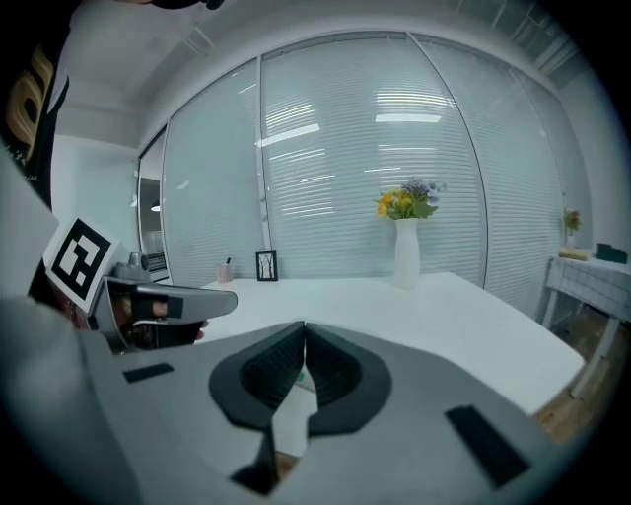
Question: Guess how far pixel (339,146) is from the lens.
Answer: 0.591 metres

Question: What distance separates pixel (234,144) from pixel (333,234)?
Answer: 0.787 metres

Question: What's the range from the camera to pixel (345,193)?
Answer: 0.621 metres

